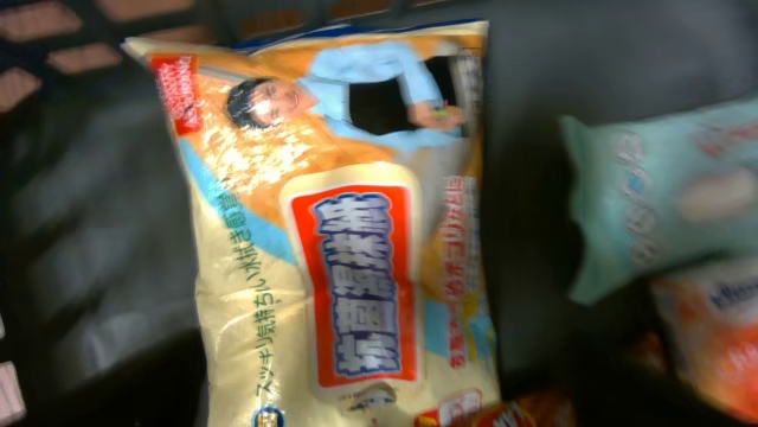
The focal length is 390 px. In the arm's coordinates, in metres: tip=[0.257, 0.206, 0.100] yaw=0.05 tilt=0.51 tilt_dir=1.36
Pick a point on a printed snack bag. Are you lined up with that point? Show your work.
Printed snack bag: at (706, 295)
Where the gripper would land: (353, 294)
Gap right in the picture ≈ 0.153 m
Gap up in the picture ≈ 0.001 m
Picture right, in the arm's axes = (cos(yaw), sin(yaw)) = (cos(0.05), sin(0.05)) = (0.999, 0.050)
Picture up, in the arm's axes = (-sin(yaw), cos(yaw)) = (-0.050, 0.999)
Move = gap right × picture right + gap up × picture up = 0.153 × (0.999, 0.050) + 0.001 × (-0.050, 0.999) = (0.153, 0.009) m
Goal = tip + move = (0.257, 0.206) + (0.153, 0.009) = (0.410, 0.215) m
Distance to move = √(0.153² + 0.009²) = 0.153 m
Lined up (within 0.02 m)? 0.153 ≥ 0.02, so no
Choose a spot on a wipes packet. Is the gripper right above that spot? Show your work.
Wipes packet: at (665, 202)
Where the gripper would land: (353, 294)
Gap right in the picture ≈ 0.132 m
Gap up in the picture ≈ 0.042 m
Picture right, in the arm's axes = (cos(yaw), sin(yaw)) = (cos(0.05), sin(0.05)) = (0.999, 0.050)
Picture up, in the arm's axes = (-sin(yaw), cos(yaw)) = (-0.050, 0.999)
Move = gap right × picture right + gap up × picture up = 0.132 × (0.999, 0.050) + 0.042 × (-0.050, 0.999) = (0.130, 0.049) m
Goal = tip + move = (0.257, 0.206) + (0.130, 0.049) = (0.387, 0.255) m
Distance to move = √(0.130² + 0.049²) = 0.139 m
Lined up (within 0.02 m)? 0.139 ≥ 0.02, so no
